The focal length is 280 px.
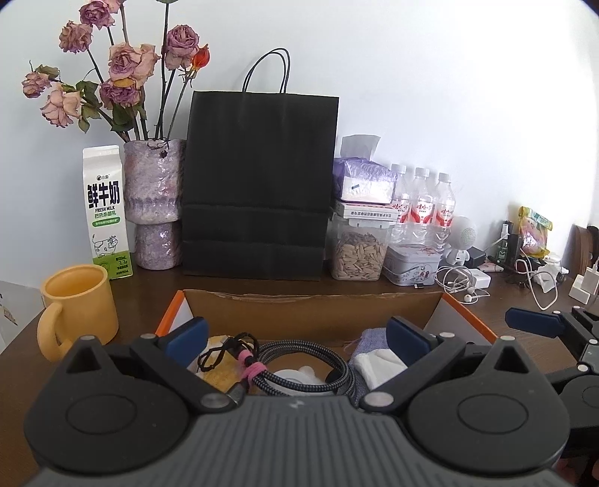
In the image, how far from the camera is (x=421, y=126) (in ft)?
1.81

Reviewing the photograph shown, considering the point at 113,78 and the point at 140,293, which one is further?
the point at 140,293

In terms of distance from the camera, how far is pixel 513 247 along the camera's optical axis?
0.61 meters

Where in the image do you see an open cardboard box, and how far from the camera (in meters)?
[311, 313], 0.313 meters

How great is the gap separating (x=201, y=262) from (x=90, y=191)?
23.9cm

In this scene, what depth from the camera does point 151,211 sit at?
43.5 cm

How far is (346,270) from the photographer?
513 millimetres

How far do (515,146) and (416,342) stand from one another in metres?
0.82

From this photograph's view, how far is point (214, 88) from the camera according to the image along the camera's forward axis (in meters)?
0.48

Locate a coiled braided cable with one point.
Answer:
[300,362]

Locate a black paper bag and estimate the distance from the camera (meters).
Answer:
(258, 187), 0.458 meters

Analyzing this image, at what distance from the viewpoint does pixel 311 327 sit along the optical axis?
320 mm

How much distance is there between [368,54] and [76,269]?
67.0 cm

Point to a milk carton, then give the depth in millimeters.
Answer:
[107,214], 387 millimeters

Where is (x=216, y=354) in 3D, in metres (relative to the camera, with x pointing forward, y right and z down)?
(0.218, -0.068, 0.088)

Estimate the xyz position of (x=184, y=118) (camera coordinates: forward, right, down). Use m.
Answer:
(0.477, -0.223, -0.259)

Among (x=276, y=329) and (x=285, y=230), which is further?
(x=285, y=230)

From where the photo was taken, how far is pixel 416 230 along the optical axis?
1.887ft

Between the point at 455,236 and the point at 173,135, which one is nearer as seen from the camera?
the point at 173,135

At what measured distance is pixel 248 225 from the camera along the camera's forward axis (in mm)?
474

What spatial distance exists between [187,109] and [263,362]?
49.2cm

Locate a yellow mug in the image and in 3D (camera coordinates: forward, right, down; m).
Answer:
(79, 300), at (0.232, -0.237, 0.054)

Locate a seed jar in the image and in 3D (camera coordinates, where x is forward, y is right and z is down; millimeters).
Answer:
(359,251), at (501, 113, 2)
